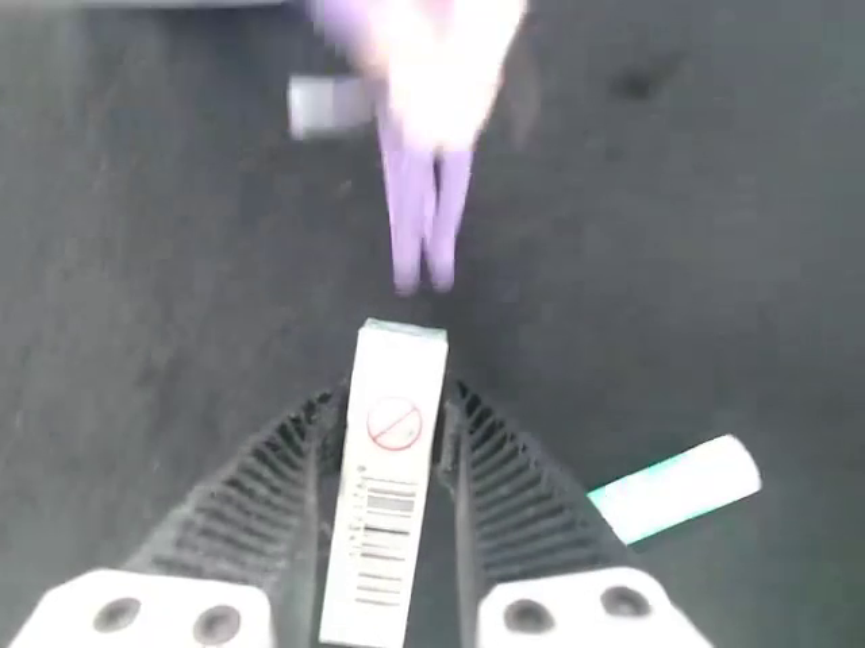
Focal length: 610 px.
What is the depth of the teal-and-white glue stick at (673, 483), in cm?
20.3
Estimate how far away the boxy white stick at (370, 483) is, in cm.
13.2
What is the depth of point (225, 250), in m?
0.215
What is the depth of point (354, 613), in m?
0.132
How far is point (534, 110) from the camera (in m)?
0.206
